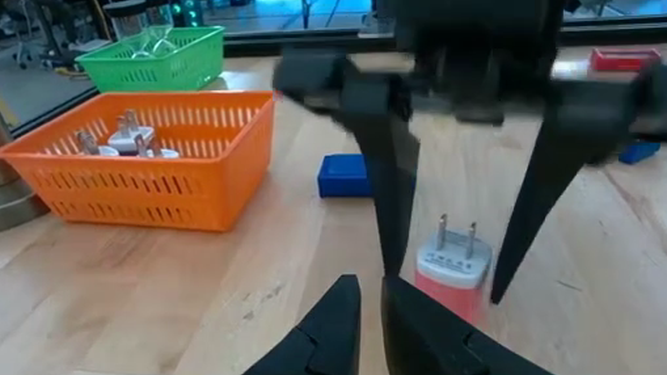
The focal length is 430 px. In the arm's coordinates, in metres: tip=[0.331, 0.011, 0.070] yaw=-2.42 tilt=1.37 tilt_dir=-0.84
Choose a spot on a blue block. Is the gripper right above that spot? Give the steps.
Blue block: at (343, 180)
Spot straight below the gripper: below the picture
Error right in the picture ~ -0.004 m
Error up in the picture ~ 0.168 m
Picture right, in the arm's axes = (cos(yaw), sin(yaw)) = (cos(-2.42), sin(-2.42)) = (-0.751, -0.661)
Picture up, in the arm's axes = (-sin(yaw), cos(yaw)) = (0.661, -0.751)
Move = error right * picture right + error up * picture up = -0.004 * (-0.751, -0.661) + 0.168 * (0.661, -0.751) = (0.114, -0.124) m
New position = tip + move = (0.331, 0.011) + (0.114, -0.124) = (0.445, -0.113) m
Length of the move = sqrt(0.114**2 + (-0.124)**2) = 0.168 m
Lined up (within 0.02 m)? 0.168 >= 0.02, so no
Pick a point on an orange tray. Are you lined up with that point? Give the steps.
Orange tray: at (189, 192)
Spot straight below the gripper: below the picture
Error right in the picture ~ -0.093 m
Error up in the picture ~ 0.131 m
Picture right, in the arm's axes = (cos(yaw), sin(yaw)) = (cos(-2.42), sin(-2.42)) = (-0.751, -0.661)
Picture up, in the arm's axes = (-sin(yaw), cos(yaw)) = (0.661, -0.751)
Move = error right * picture right + error up * picture up = -0.093 * (-0.751, -0.661) + 0.131 * (0.661, -0.751) = (0.156, -0.037) m
New position = tip + move = (0.331, 0.011) + (0.156, -0.037) = (0.487, -0.026) m
Length of the move = sqrt(0.156**2 + (-0.037)**2) = 0.160 m
Lined up (within 0.02 m)? 0.160 >= 0.02, so no
